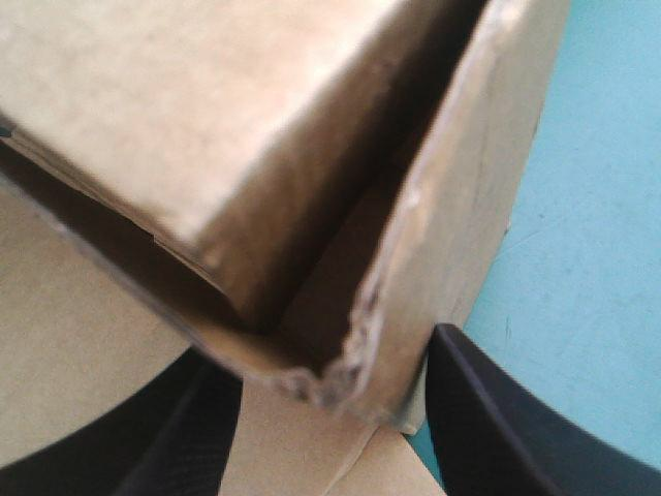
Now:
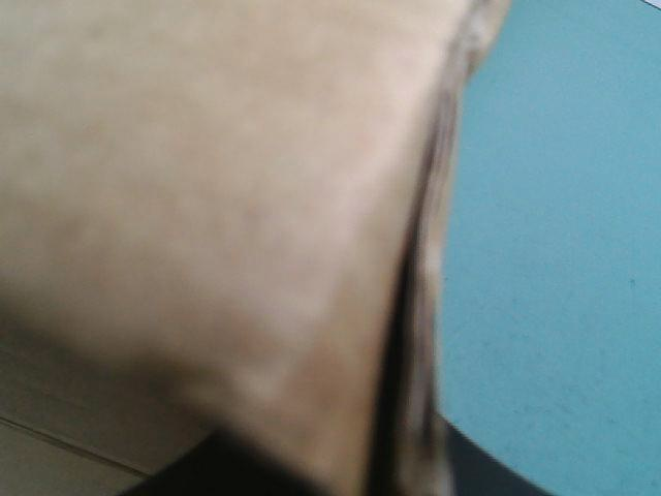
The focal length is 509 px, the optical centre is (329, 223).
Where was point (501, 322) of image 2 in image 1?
[610, 192]
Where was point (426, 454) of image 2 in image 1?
on the gripper
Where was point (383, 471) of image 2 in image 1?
on the gripper
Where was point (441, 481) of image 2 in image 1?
on the gripper
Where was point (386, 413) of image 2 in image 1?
on the gripper
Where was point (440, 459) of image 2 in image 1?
on the gripper
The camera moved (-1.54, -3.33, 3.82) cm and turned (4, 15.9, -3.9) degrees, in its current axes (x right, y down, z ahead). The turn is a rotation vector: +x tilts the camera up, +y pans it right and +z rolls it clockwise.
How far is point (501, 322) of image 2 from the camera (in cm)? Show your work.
Same point in image 1: (610, 192)
Lens distortion: small
Corrected for the turn = (610, 192) rotated by (-4, -15.9, 3.9) degrees = (447, 242)
Disparity in y = 242 − 322 = -80 px
Pixels from centre = 242 − 223 = 19 px
Depth = (focal length × move down − pixels from centre × move ahead) / disparity = (509 × (-3.33) − 19 × 3.82) / (-80) = (-1694.97 − 72.58) / (-80) = -1767.55 / (-80) = 22.1 cm
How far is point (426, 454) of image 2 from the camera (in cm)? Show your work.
Same point in image 1: it moves with the camera, so can't triangulate
Depth ≈ 7.0 cm
